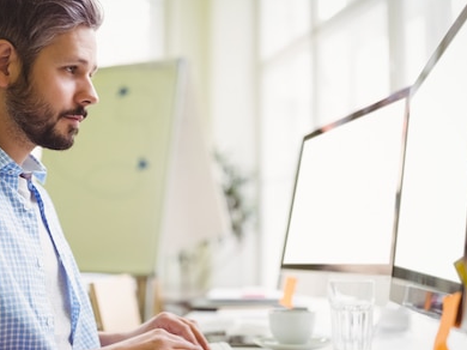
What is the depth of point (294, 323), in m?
1.087
